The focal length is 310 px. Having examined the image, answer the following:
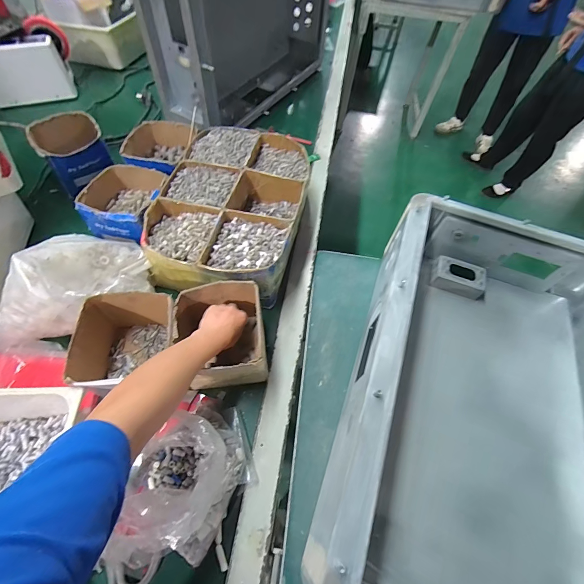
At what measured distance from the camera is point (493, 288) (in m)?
0.668

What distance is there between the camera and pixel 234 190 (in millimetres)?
647

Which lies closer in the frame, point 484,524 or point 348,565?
point 348,565

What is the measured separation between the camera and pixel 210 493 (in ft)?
1.251

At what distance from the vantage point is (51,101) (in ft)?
3.142

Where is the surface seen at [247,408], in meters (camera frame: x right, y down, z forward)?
(-0.075, 0.196, 0.524)

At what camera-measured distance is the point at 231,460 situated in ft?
1.482

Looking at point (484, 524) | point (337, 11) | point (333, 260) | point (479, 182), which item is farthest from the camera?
point (479, 182)

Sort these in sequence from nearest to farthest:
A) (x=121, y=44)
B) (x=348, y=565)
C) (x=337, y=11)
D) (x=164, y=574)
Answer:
(x=348, y=565), (x=164, y=574), (x=121, y=44), (x=337, y=11)

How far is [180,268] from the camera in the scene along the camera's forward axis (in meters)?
0.530

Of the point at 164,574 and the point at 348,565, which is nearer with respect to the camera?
the point at 348,565

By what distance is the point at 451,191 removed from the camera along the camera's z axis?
2.019 m

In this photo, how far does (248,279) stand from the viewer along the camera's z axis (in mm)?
524

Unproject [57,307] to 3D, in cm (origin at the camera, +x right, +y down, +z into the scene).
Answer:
(-37.3, 2.5, 49.4)

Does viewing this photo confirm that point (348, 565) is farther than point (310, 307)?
No

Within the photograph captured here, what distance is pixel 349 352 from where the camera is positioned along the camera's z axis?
1.962ft

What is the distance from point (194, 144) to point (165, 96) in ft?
0.713

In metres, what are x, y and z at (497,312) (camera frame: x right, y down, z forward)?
(0.430, 0.044, 0.649)

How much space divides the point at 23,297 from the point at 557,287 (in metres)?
1.030

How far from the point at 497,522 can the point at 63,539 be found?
54.5cm

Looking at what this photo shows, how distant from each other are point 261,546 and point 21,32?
1.371m

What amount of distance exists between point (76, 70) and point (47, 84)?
0.135 metres

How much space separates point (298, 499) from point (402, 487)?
0.157 m
